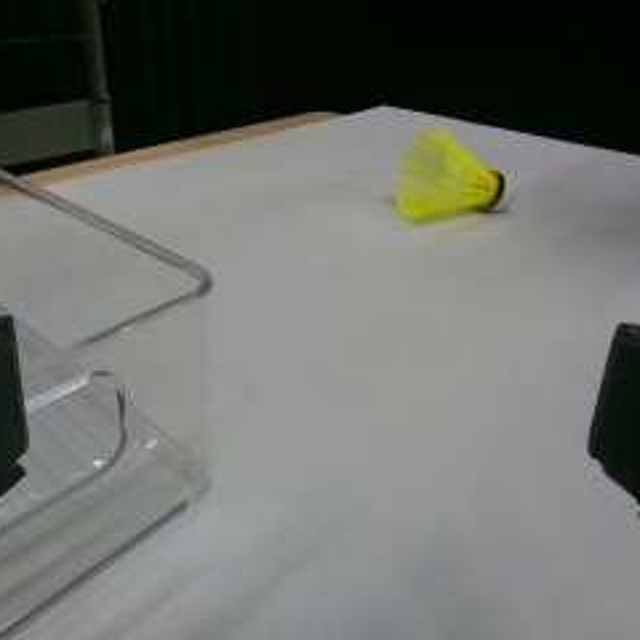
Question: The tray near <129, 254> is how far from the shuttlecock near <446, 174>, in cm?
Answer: 28.2 cm.

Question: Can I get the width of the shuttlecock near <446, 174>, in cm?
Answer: 6.6 cm.

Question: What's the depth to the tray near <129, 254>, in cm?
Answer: 17.9 cm.

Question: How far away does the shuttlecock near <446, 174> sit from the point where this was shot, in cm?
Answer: 39.1 cm.

